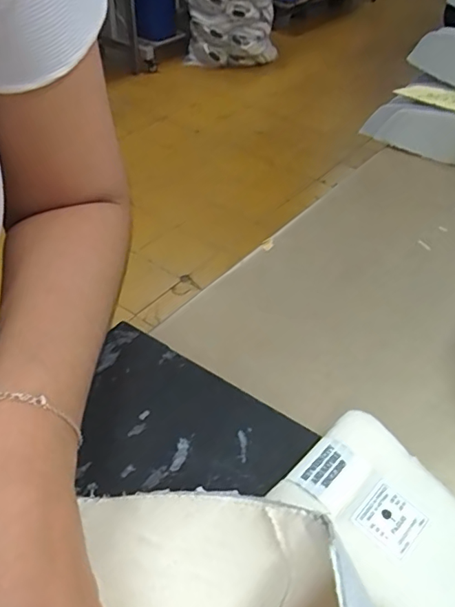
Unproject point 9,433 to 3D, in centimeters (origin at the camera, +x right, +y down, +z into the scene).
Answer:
(-7.9, 4.8, 18.6)

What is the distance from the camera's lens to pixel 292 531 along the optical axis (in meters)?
0.205

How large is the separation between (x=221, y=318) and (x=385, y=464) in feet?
0.554

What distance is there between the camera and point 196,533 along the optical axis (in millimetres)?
223

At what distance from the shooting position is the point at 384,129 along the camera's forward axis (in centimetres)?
61.4

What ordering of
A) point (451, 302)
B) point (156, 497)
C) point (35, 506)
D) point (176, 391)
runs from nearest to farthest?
point (35, 506) → point (156, 497) → point (176, 391) → point (451, 302)

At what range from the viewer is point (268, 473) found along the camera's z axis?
0.869 ft

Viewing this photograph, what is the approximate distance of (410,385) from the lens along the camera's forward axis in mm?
344

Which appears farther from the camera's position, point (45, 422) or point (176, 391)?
point (176, 391)

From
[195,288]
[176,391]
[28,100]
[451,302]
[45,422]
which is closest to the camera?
[45,422]

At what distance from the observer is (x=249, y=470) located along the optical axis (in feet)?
0.876

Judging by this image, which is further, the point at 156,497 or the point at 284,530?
the point at 156,497

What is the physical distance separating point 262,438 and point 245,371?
7.9cm

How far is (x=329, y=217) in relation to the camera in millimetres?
500

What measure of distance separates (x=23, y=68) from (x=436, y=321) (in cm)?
32.6

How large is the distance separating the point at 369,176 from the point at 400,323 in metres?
0.239

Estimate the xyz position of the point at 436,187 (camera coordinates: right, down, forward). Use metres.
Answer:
(0.237, -0.131, 0.566)

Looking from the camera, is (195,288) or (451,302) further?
(195,288)

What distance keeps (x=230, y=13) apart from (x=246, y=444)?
269.5 cm

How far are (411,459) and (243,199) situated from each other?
73.30 inches

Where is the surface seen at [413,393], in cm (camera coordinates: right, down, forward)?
(12.9, 6.2, 33.9)

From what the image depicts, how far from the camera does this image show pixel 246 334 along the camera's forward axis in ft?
1.235

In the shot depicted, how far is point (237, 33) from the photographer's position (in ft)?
8.441
